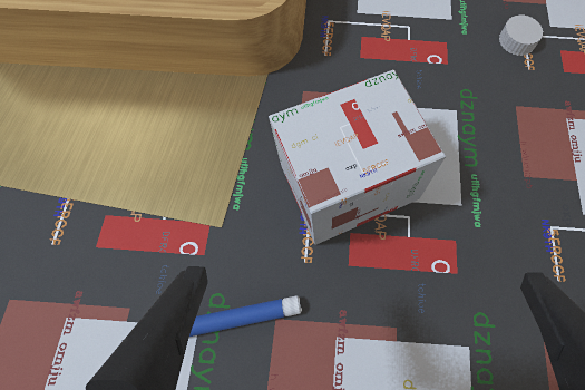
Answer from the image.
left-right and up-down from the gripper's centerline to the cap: Right 128 mm, then up 13 mm.
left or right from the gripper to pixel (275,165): Left.
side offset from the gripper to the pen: Left 60 mm.
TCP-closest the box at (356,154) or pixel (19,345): The box at (356,154).
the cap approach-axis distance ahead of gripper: 230 mm.
